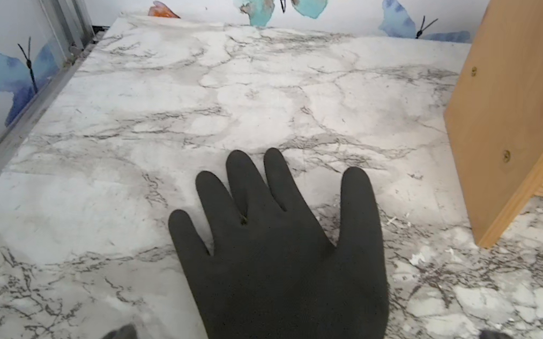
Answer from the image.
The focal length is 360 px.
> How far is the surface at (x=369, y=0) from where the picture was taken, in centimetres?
44.6 centimetres
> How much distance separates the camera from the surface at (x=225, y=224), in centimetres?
26.5 centimetres
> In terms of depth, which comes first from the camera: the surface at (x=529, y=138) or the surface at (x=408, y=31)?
the surface at (x=529, y=138)
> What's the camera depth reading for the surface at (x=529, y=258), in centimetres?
26.7 centimetres
